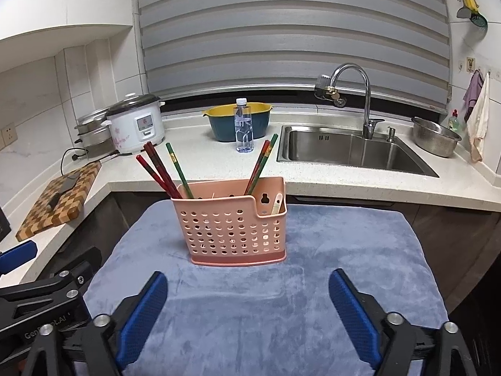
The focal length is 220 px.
- Would the pink holder at (230,228) be too wide for fingers opened to 10 centimetres?
(1) No (2) Yes
- 2
- Tell me if the blue cloth at (248,332) is up or down from the pink holder at (230,228) in this photo.
(1) up (2) down
- 2
